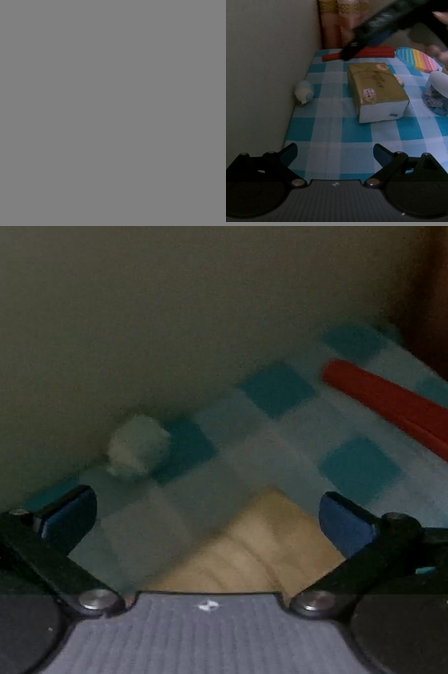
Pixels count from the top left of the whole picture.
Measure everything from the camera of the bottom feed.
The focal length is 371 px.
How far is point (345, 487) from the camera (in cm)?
26.4
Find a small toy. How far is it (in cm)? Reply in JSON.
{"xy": [138, 446], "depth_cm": 26.2}
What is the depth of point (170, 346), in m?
0.27
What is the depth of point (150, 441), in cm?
26.8
